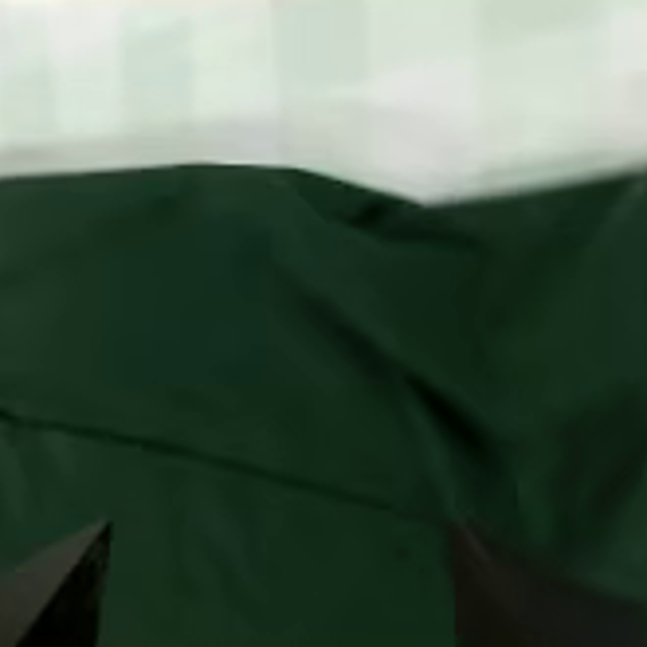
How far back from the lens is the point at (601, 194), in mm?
Looks like 278mm.
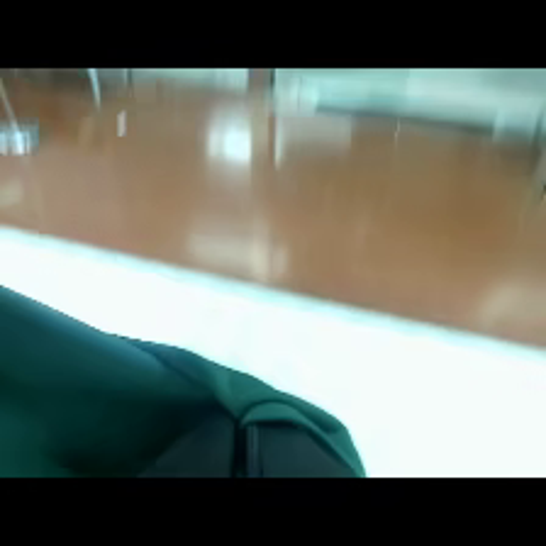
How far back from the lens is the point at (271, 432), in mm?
Looks like 163mm.
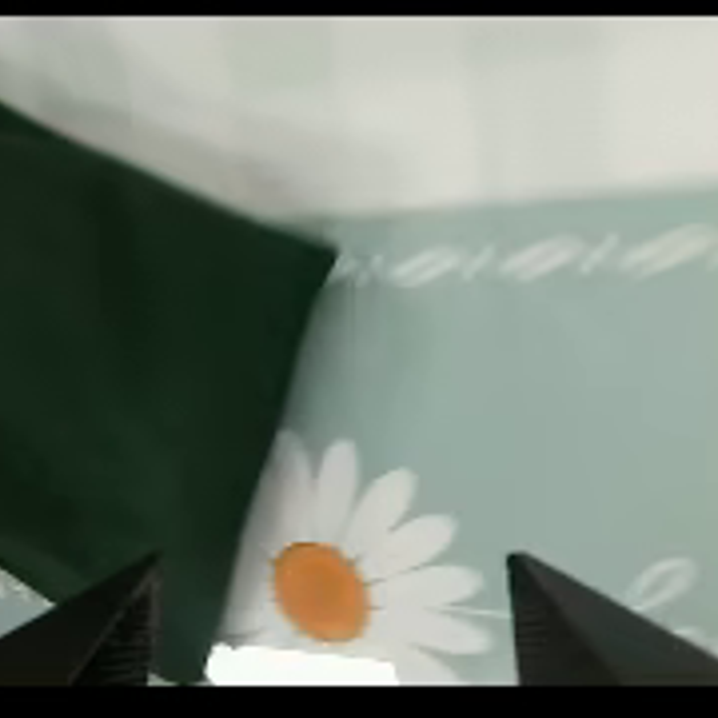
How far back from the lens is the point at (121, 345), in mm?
Looks like 332mm.
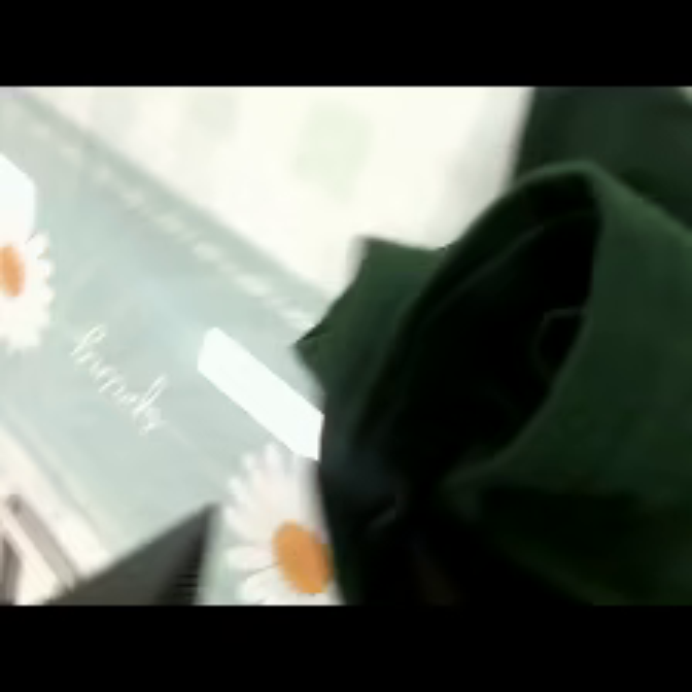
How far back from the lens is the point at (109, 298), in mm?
Looks like 444mm.
